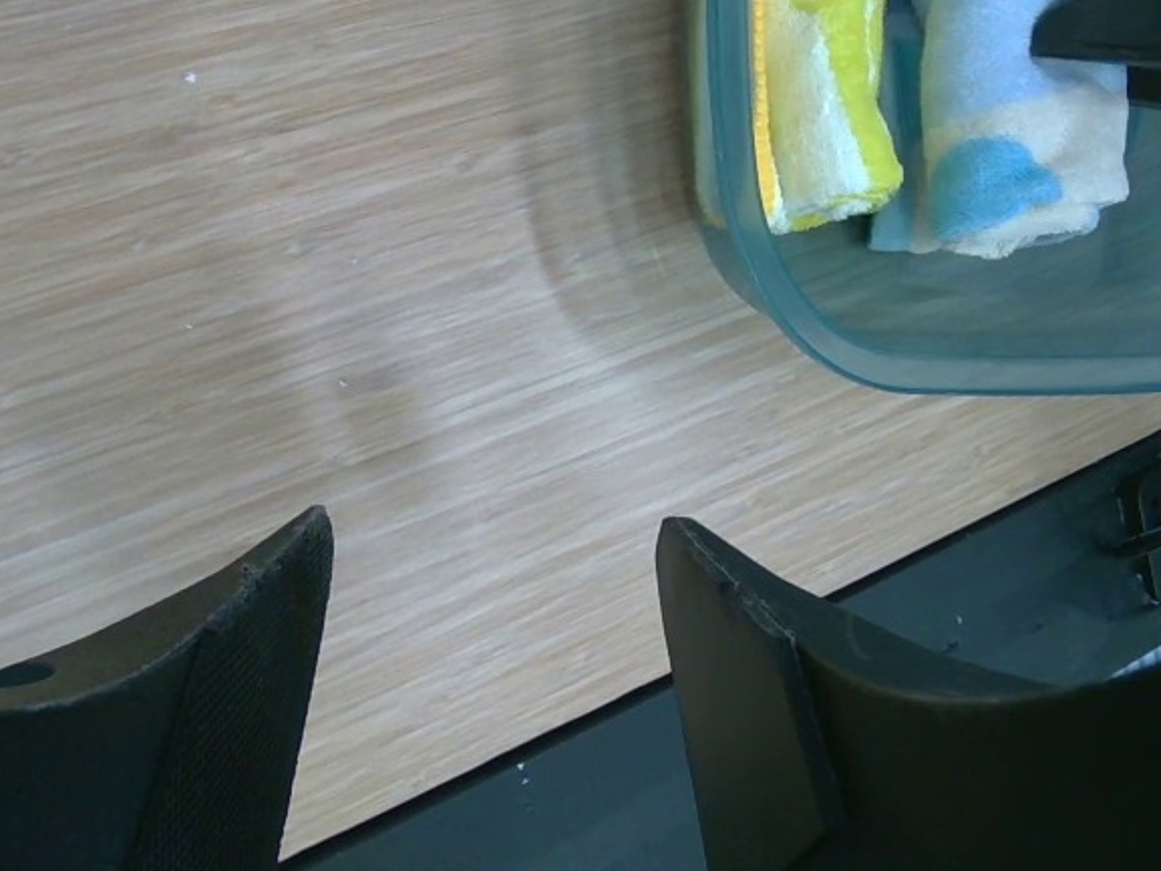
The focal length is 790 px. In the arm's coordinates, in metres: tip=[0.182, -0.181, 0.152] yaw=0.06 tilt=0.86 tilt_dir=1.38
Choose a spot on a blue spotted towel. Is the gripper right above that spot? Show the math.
Blue spotted towel: at (1011, 137)
Where the gripper would land: (394, 462)
Offset right in the picture ≈ 0.199 m
Offset up in the picture ≈ 0.111 m
Picture right, in the arm's axes = (cos(yaw), sin(yaw)) = (cos(0.06), sin(0.06)) = (0.998, 0.060)
Picture up, in the arm's axes = (-sin(yaw), cos(yaw)) = (-0.060, 0.998)
Move = offset right × picture right + offset up × picture up = 0.199 × (0.998, 0.060) + 0.111 × (-0.060, 0.998) = (0.192, 0.123) m
New position = tip + move = (0.182, -0.181) + (0.192, 0.123) = (0.374, -0.058) m
Length of the move = √(0.192² + 0.123²) = 0.228 m
Lined up (within 0.02 m)? 0.228 ≥ 0.02, so no
